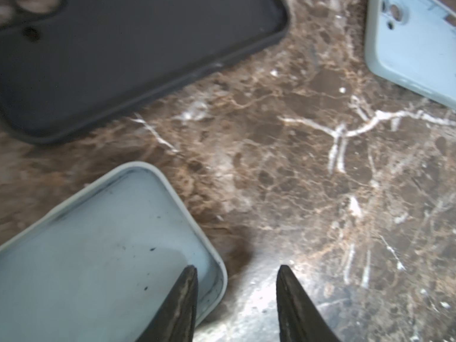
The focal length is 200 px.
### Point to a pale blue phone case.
(78,264)

